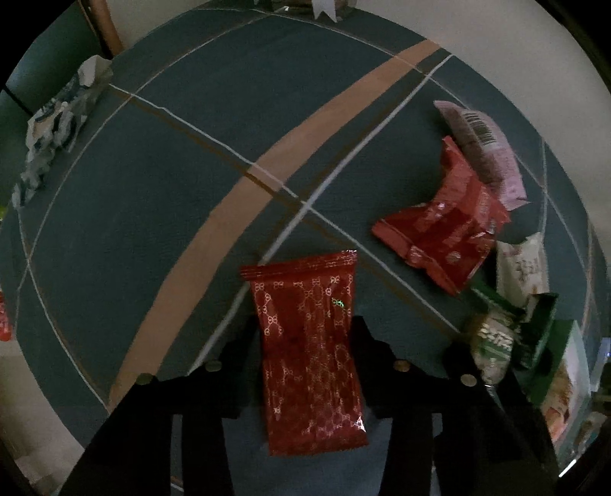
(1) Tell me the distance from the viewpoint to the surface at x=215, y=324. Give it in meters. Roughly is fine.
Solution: 0.12 m
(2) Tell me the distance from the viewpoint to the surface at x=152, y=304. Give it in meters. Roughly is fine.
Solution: 0.12 m
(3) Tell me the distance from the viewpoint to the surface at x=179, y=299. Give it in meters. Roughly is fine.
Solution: 0.12 m
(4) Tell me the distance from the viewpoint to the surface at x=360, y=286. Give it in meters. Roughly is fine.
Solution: 0.13 m
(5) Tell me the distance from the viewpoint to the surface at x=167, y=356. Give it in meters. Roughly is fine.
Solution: 0.12 m
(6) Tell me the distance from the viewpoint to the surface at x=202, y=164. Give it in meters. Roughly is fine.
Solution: 0.14 m
